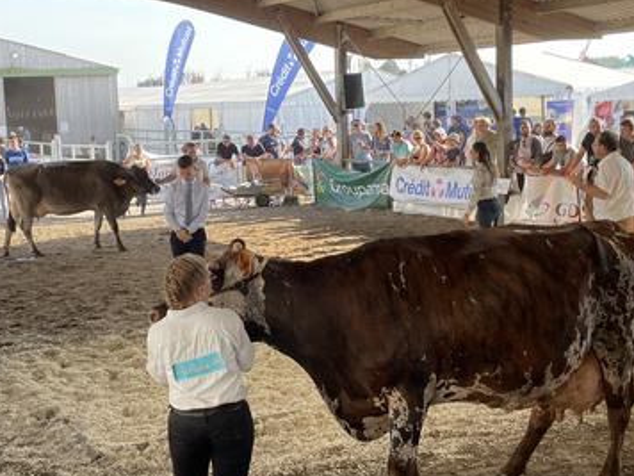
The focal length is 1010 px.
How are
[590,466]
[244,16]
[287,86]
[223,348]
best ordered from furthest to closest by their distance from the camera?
[287,86] → [244,16] → [590,466] → [223,348]

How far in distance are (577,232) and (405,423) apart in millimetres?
1588

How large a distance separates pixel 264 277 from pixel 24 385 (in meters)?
4.08

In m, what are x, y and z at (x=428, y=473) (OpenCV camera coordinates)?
(0.64, 1.35, 5.86)

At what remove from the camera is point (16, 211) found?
1604 cm

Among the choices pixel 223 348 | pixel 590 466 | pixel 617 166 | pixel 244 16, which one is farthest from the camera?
pixel 244 16

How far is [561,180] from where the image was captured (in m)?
14.2

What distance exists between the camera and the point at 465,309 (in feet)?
16.5

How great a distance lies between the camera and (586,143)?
10874 millimetres

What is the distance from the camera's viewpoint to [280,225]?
1901 centimetres

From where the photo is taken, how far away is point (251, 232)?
59.2 feet

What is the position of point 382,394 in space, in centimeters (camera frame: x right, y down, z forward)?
(31, 74, 483)

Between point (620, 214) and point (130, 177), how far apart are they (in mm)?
9517

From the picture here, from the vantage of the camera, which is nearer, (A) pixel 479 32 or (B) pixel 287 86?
(A) pixel 479 32

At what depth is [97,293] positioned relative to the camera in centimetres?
1218

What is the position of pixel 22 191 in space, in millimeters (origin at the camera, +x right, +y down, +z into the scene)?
(-4742, -745, 15987)

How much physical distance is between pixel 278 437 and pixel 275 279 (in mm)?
2078

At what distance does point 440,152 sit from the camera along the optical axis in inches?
843

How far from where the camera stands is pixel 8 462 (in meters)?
6.41

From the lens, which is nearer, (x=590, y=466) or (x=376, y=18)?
(x=590, y=466)

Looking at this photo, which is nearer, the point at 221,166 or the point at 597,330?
the point at 597,330

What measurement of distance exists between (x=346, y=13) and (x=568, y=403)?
17658 millimetres

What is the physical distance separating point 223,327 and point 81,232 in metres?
15.7
